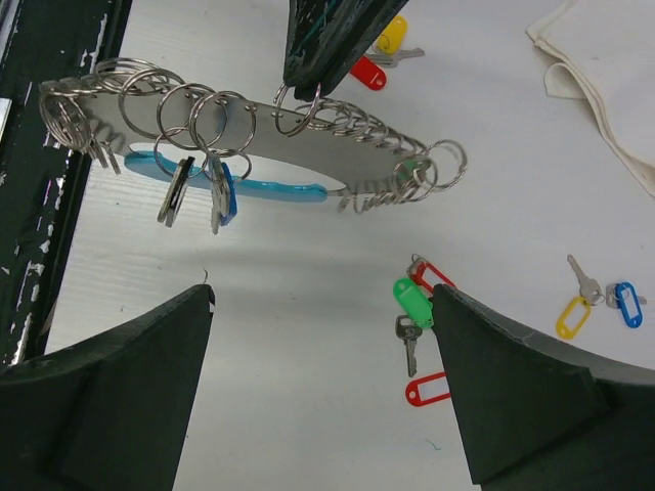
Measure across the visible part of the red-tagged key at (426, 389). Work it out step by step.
True size ≈ 2.3 cm
Endpoints: (423, 378), (430, 403)
Apparent size = √((430 − 423)² + (403 − 378)²) = 26 px
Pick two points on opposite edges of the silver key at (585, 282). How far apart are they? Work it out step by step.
True size ≈ 5.4 cm
Endpoints: (573, 257), (597, 304)
Apparent size = √((597 − 573)² + (304 − 257)²) = 53 px
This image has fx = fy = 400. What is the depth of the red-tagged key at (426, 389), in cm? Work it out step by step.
Depth = focal length × true size / apparent size = 400 × 2.3 / 26 = 35.4 cm
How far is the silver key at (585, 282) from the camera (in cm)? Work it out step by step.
Depth = focal length × true size / apparent size = 400 × 5.4 / 53 = 40.8 cm
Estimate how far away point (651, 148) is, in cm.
43.9
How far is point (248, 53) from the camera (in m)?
0.353
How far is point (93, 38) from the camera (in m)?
0.320
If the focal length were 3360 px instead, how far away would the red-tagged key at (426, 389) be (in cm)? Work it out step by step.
Depth = focal length × true size / apparent size = 3360 × 2.3 / 26 = 297.2 cm
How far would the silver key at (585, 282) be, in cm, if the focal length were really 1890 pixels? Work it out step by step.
Depth = focal length × true size / apparent size = 1890 × 5.4 / 53 = 192.6 cm
